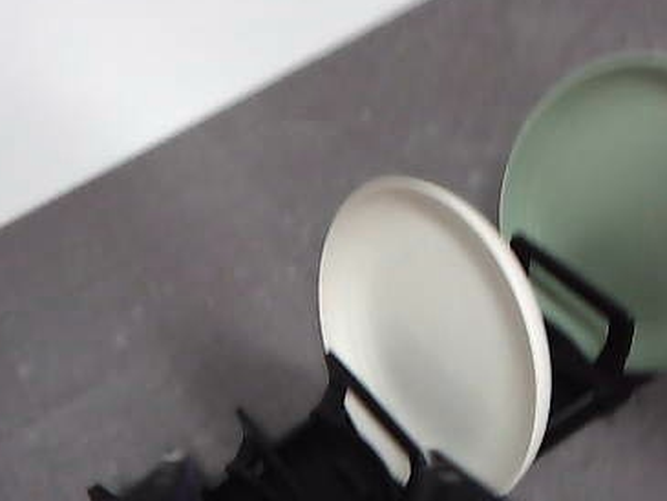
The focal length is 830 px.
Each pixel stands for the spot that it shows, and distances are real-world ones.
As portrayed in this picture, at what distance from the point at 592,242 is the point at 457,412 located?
16.1cm

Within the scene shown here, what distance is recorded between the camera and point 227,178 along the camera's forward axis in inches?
31.85

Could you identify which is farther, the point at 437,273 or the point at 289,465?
the point at 289,465

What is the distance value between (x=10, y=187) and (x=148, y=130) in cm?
14.9

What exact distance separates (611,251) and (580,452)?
13.3 centimetres

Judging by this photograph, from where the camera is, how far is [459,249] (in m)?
0.466

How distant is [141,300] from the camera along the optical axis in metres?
0.714

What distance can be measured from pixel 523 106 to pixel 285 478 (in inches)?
16.96

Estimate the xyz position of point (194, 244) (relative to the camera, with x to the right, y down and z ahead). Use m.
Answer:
(-0.126, -0.006, 0.751)

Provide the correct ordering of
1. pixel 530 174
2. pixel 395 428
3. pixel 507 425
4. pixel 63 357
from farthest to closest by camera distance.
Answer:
pixel 63 357 > pixel 530 174 > pixel 395 428 > pixel 507 425

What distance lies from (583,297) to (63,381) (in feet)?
1.343

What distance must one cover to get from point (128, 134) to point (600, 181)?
0.485 meters

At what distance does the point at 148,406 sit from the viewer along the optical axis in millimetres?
630

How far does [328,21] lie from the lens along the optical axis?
90.4cm

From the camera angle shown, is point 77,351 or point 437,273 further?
point 77,351

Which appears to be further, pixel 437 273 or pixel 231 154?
pixel 231 154

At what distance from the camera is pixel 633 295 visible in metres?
0.541

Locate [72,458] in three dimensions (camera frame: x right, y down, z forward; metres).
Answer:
(-0.196, 0.156, 0.609)

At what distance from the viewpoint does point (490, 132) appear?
2.536 ft

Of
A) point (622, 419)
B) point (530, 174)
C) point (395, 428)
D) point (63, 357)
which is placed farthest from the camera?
point (63, 357)

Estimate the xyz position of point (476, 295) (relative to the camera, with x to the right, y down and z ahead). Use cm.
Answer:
(8.0, 2.5, 46.5)

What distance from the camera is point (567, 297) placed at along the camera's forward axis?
0.558 m

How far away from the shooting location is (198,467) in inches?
22.42
